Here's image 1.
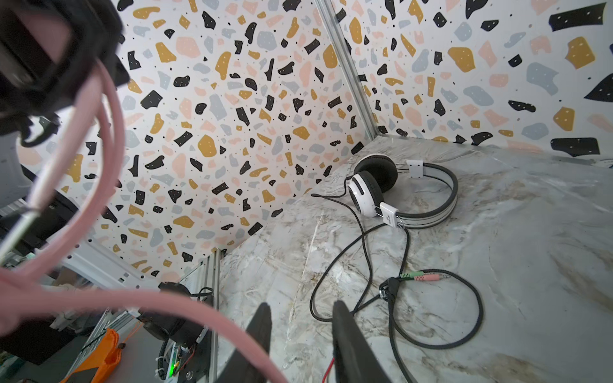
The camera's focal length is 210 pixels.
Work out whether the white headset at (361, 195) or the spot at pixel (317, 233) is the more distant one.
The spot at pixel (317, 233).
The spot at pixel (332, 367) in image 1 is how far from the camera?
Approx. 316 mm.
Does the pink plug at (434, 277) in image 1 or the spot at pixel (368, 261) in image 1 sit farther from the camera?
The spot at pixel (368, 261) in image 1.
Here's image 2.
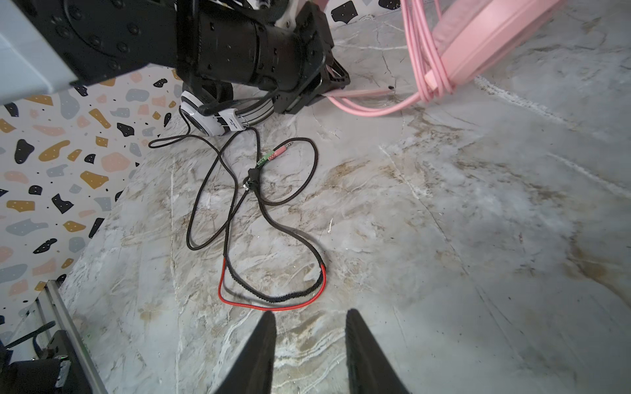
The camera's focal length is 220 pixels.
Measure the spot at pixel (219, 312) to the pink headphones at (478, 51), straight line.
Approx. 366 mm.
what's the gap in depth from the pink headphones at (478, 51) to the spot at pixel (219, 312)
Approx. 136 mm.
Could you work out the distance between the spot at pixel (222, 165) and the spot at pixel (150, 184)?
Approx. 240 mm.
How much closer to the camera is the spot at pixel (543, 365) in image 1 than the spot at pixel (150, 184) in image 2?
320 mm.
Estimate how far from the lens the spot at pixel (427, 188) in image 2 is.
Approx. 242 mm.
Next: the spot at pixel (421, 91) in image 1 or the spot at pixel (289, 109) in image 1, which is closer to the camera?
The spot at pixel (421, 91) in image 1.
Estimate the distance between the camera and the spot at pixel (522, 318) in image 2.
Approx. 168 mm.
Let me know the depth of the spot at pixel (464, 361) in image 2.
Approx. 172 mm.
